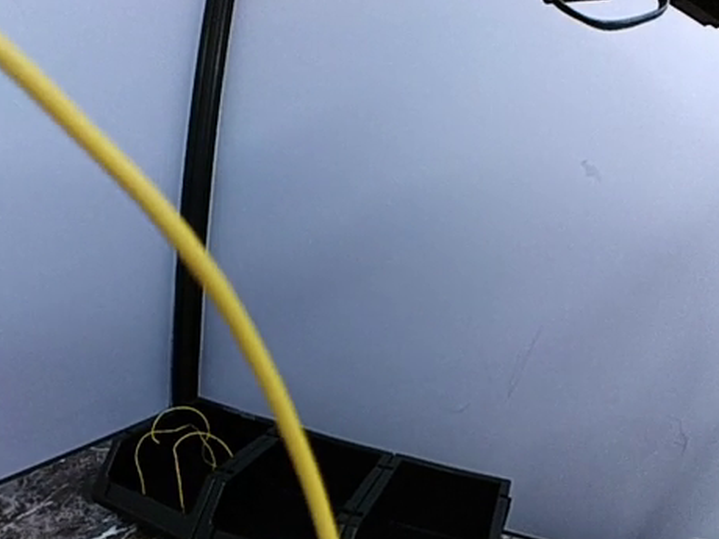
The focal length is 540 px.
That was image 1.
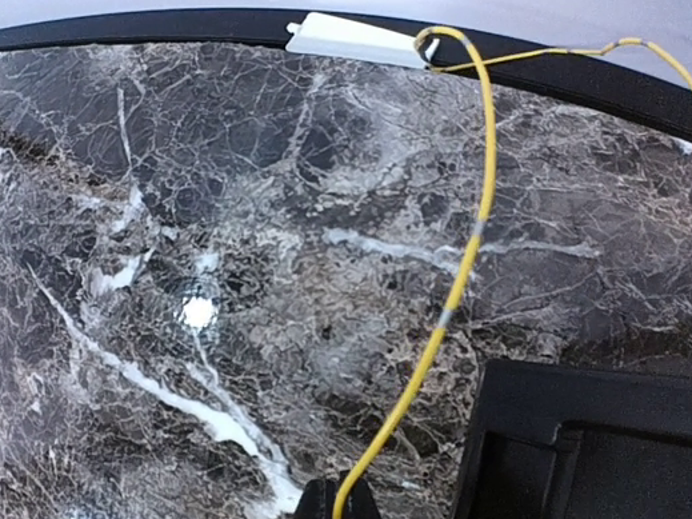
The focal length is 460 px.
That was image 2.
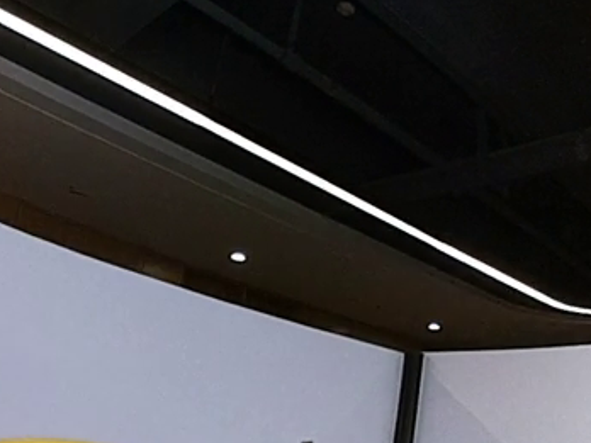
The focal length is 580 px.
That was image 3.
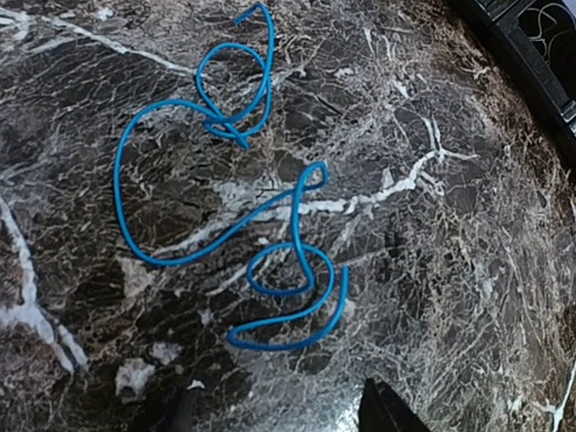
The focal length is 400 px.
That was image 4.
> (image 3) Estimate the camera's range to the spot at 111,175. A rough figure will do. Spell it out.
Two hundred ninety-six centimetres
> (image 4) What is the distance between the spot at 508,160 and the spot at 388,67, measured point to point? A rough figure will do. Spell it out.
Thirteen centimetres
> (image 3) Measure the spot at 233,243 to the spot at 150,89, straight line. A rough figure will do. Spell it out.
One hundred sixty-four centimetres
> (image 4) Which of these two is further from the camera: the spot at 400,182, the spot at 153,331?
The spot at 400,182
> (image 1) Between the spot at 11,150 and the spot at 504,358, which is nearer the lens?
The spot at 11,150
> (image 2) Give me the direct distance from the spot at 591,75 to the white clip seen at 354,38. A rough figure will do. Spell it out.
Ten centimetres
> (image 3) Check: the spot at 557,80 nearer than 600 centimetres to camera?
Yes
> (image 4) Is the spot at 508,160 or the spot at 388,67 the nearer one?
The spot at 388,67
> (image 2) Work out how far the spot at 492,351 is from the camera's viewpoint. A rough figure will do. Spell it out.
Twelve centimetres
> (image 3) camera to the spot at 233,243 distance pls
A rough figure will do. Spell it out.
Three hundred sixty-eight centimetres
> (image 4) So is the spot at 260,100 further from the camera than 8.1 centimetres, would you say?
Yes
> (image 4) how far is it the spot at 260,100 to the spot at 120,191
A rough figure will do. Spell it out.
Eight centimetres
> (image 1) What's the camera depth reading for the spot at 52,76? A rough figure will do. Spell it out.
Forty-nine centimetres
